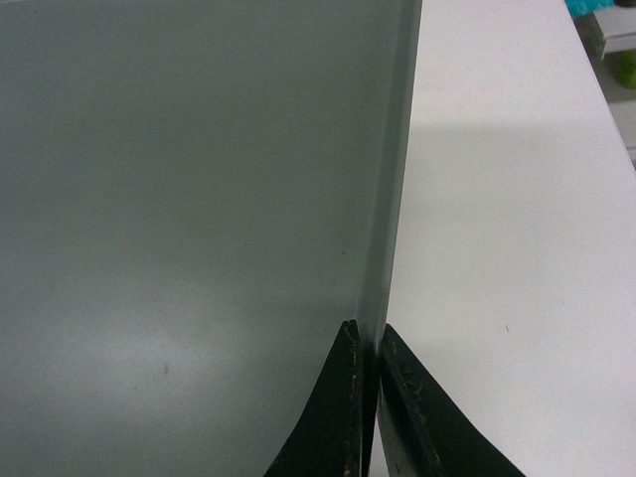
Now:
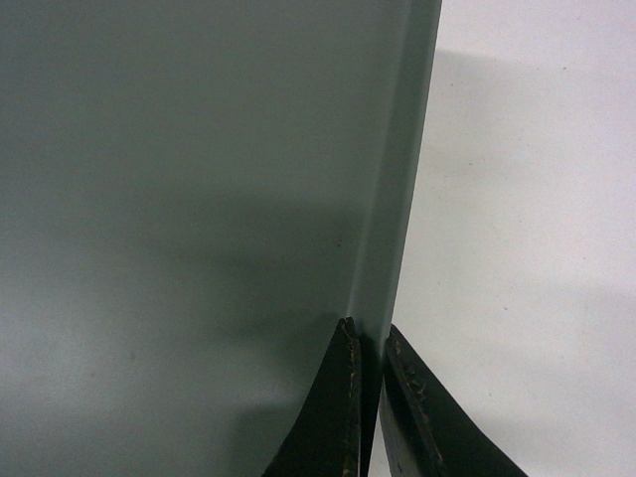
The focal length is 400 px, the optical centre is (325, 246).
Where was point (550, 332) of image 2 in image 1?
[491, 145]
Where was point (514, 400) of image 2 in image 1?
[477, 180]
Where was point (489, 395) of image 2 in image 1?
[462, 181]
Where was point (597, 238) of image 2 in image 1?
[509, 95]
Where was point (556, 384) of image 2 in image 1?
[500, 166]
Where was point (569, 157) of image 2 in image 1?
[484, 62]
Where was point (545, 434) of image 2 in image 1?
[498, 190]
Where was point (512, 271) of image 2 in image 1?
[462, 124]
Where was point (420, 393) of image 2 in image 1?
on the gripper
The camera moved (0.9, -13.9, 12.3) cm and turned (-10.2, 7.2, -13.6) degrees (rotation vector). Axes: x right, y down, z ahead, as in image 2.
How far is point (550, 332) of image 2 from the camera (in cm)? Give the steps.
Same point in image 1: (491, 145)
Lens distortion: small
With the camera's turn undone = (491, 145) rotated by (10.2, -7.2, 13.6) degrees = (469, 110)
Disparity in y = 110 − 332 = -222 px
Pixels from centre = 110 − 246 = -136 px
Depth = (focal length × move down − pixels from centre × move ahead) ÷ disparity = (400 × (-13.9) − (-136) × 12.3) ÷ (-222) = (-5560 − (-1672.8)) ÷ (-222) = -3887.2 ÷ (-222) = 17.5 cm
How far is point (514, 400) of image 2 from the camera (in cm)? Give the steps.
Same point in image 1: (477, 180)
Lens distortion: small
With the camera's turn undone = (477, 180) rotated by (10.2, -7.2, 13.6) degrees = (446, 141)
Disparity in y = 141 − 400 = -259 px
Pixels from centre = 141 − 246 = -105 px
Depth = (focal length × move down − pixels from centre × move ahead) ÷ disparity = (400 × (-13.9) − (-105) × 12.3) ÷ (-259) = (-5560 − (-1291.5)) ÷ (-259) = -4268.5 ÷ (-259) = 16.5 cm
